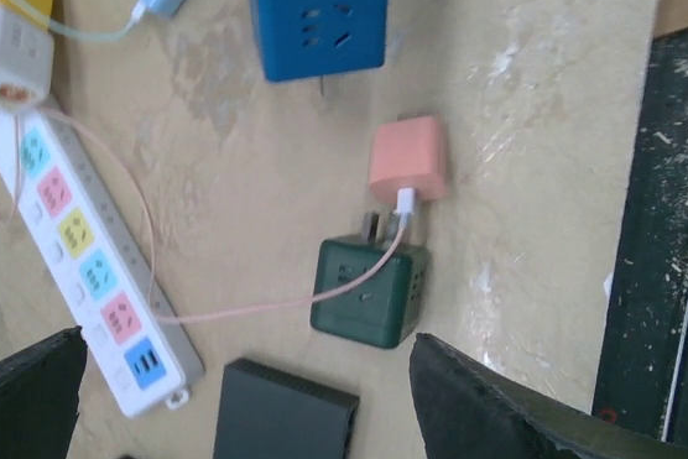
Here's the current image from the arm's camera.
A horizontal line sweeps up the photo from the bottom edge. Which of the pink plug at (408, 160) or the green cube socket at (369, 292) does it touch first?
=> the green cube socket
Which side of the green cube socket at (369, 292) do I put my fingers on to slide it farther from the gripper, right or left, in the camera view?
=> left
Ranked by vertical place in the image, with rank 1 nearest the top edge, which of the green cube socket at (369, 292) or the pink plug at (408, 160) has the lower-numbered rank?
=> the pink plug
